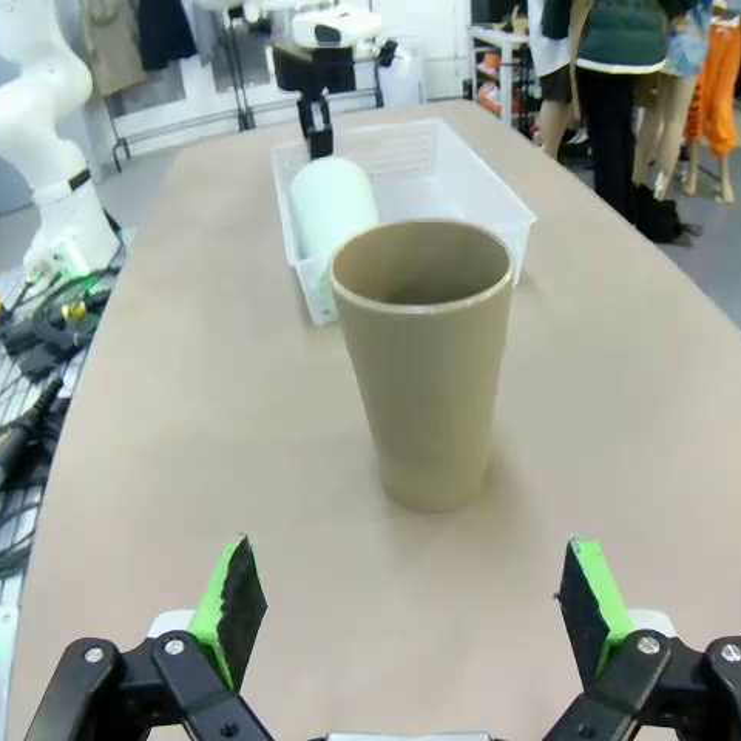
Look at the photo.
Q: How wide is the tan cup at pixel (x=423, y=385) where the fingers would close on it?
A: Maybe 0.072 meters.
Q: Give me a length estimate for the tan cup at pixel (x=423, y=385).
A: Best guess, 0.168 meters.
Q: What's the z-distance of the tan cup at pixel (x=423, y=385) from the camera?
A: Depth: 0.254 meters.
